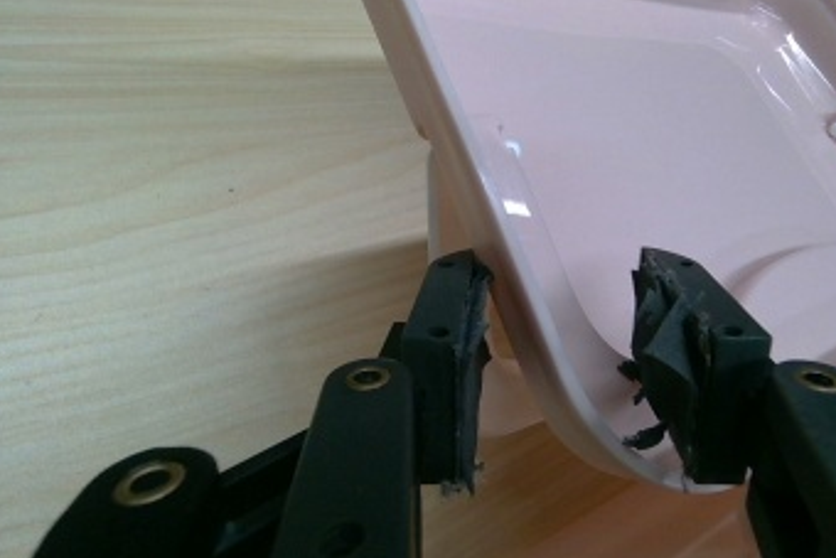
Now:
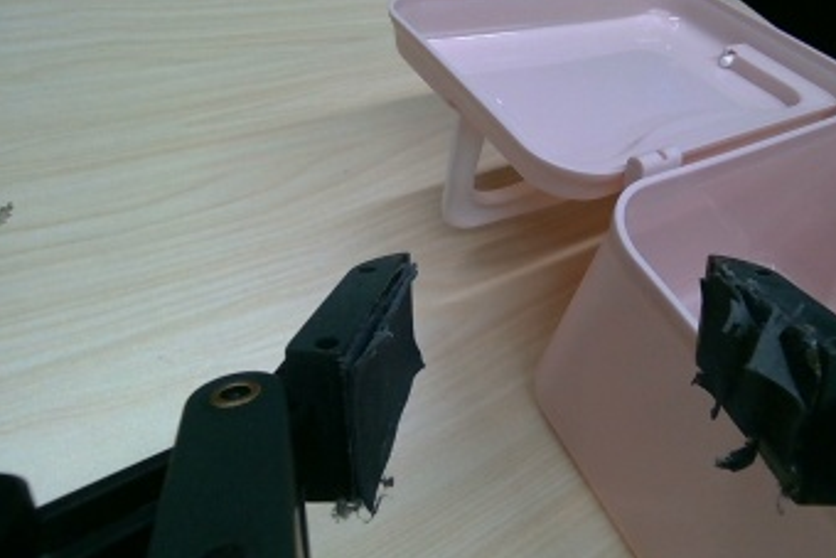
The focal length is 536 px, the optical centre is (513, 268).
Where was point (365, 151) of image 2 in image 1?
[270, 156]
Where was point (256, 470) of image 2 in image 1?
on the gripper
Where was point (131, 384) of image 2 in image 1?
out of view
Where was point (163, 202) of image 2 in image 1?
out of view
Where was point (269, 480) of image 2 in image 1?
on the gripper
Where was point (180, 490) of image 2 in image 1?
on the gripper
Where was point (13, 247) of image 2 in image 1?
out of view
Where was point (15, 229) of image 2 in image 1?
out of view
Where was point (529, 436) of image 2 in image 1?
out of view
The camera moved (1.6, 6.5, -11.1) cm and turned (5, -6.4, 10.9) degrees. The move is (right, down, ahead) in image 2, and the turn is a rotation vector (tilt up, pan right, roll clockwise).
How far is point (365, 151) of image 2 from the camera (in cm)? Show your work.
Same point in image 1: (270, 156)
Lens distortion: small
With the camera's turn undone = (270, 156) rotated by (-5, 6.4, -10.9) degrees = (329, 247)
Disparity in y = 247 - 151 = 96 px
Pixels from centre = 247 - 268 = -21 px
Depth = (focal length · move down - pixels from centre · move ahead) / disparity = (536 · 6.5 - (-21) · (-11.1)) / 96 = (3484 - 233.1) / 96 = 3250.9 / 96 = 33.9 cm
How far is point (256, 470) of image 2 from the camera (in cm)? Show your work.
Same point in image 1: it moves with the camera, so can't triangulate
Depth by eye ≈ 5.6 cm
